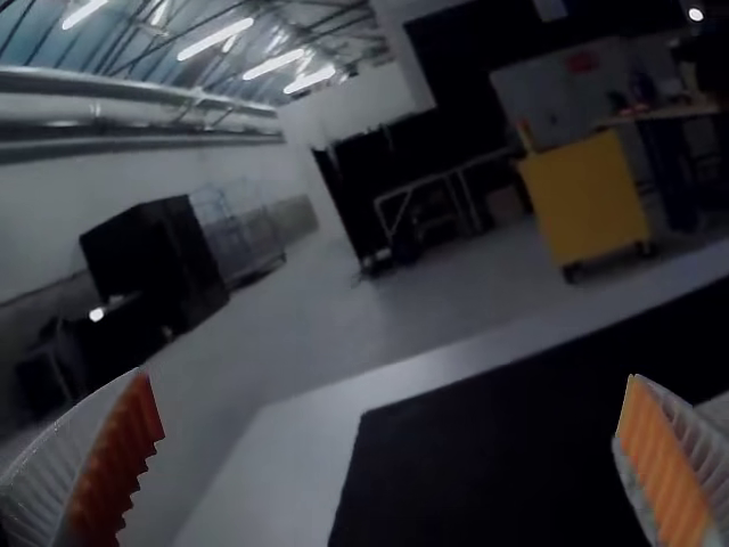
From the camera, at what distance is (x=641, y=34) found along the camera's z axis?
5608 millimetres

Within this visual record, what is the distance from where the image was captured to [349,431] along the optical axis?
910mm

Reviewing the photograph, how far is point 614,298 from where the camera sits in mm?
1033

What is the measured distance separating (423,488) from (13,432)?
523.7 cm

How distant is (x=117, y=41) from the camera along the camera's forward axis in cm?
644.5

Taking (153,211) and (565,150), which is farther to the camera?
(153,211)

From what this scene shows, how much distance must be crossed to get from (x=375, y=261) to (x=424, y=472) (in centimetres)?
711.7

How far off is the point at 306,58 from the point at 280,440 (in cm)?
883.2

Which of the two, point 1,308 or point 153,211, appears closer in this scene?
point 1,308

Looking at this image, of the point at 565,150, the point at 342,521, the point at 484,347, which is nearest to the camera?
the point at 342,521

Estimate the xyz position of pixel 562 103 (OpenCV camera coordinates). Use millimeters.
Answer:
(1789, -1920, 6198)

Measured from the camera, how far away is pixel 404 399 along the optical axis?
0.95 metres

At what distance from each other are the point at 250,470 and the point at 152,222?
22.316ft

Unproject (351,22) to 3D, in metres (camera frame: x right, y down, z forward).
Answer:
(-0.602, -3.812, 8.414)

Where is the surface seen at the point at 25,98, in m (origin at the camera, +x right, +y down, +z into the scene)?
(-3.888, -1.972, 5.255)

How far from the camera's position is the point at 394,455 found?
2.495 feet

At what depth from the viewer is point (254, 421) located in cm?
112.2

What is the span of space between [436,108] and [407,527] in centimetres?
679.8

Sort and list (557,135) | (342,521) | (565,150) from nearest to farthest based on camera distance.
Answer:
(342,521)
(565,150)
(557,135)

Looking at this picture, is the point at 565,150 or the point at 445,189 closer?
the point at 565,150

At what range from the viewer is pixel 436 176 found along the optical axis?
7.24 meters

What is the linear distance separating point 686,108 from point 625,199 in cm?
104.6

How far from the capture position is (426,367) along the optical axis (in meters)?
1.07
